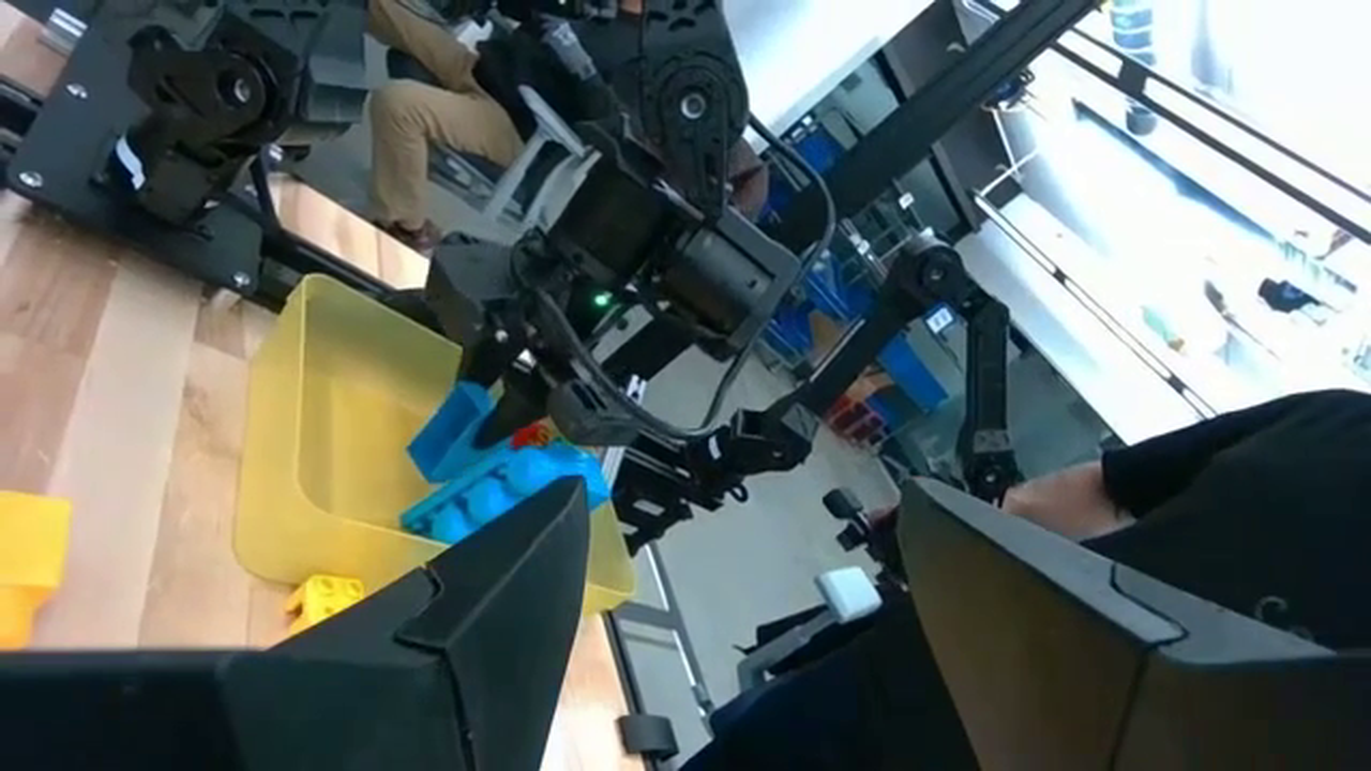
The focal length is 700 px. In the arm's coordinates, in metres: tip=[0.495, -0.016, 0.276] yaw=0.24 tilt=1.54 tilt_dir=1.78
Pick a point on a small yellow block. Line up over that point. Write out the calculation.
Small yellow block: pixel (307, 602)
Spot straight below the gripper: below the picture
Gap right in the picture ≈ -0.022 m
Gap up in the picture ≈ 0.182 m
Picture right, in the arm's axes = (cos(yaw), sin(yaw)) = (cos(0.24), sin(0.24)) = (0.971, 0.238)
Picture up, in the arm's axes = (-sin(yaw), cos(yaw)) = (-0.238, 0.971)
Move = gap right × picture right + gap up × picture up = -0.022 × (0.971, 0.238) + 0.182 × (-0.238, 0.971) = (-0.065, 0.171) m
Goal = tip + move = (0.495, -0.016) + (-0.065, 0.171) = (0.430, 0.155) m
Distance to move = √((-0.065)² + 0.171²) = 0.183 m
Lined up before the move (within 0.02 m)? 0.183 ≥ 0.02, so no
